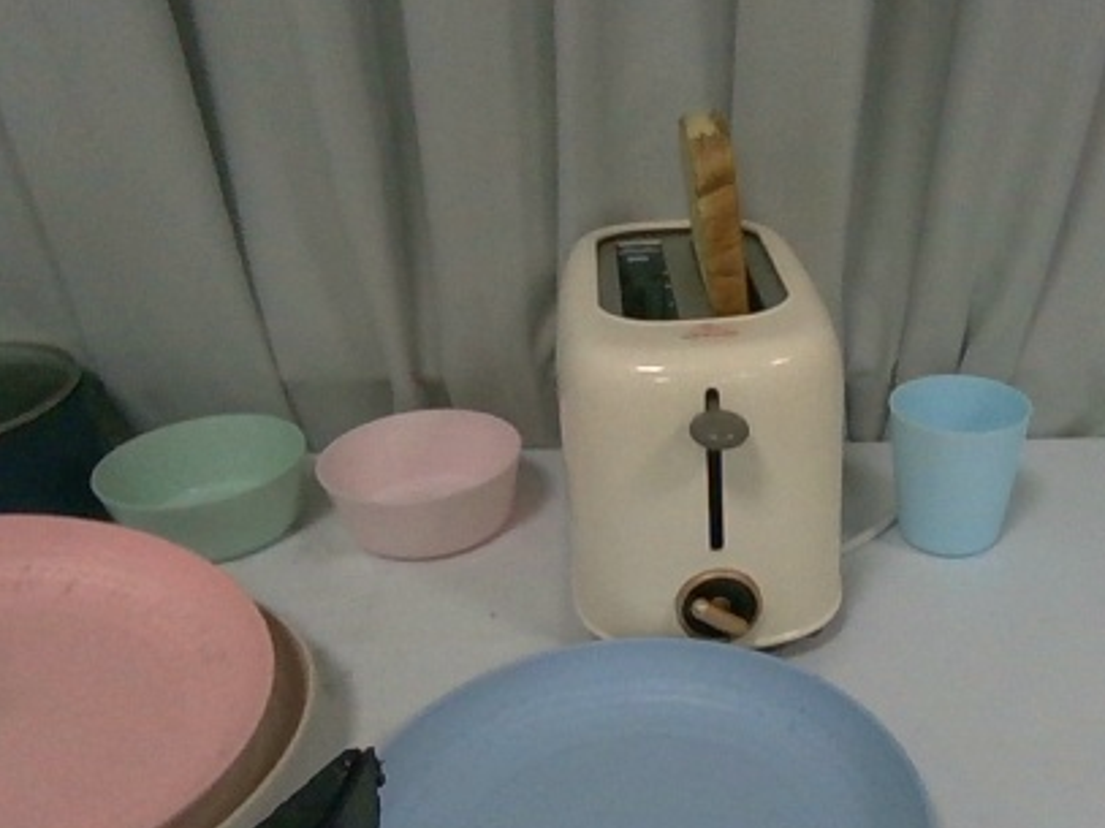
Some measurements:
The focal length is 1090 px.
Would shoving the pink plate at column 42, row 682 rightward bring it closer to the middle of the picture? Yes
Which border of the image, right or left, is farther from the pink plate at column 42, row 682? Right
